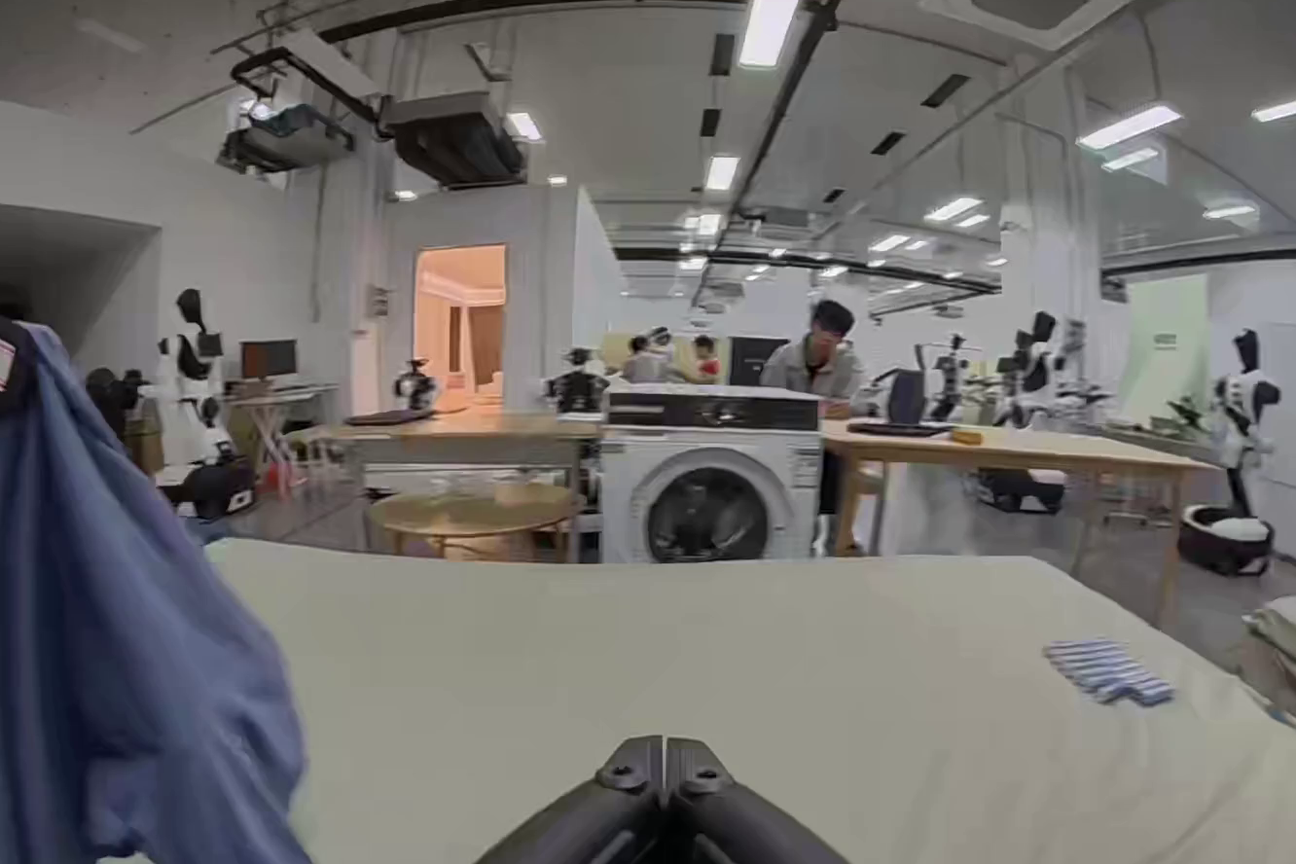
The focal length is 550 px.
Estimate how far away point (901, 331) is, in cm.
715.7
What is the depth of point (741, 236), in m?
7.790
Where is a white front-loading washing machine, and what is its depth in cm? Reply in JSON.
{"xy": [709, 471], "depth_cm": 146.3}
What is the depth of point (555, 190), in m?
5.667
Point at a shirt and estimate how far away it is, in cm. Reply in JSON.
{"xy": [788, 373], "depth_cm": 253.4}
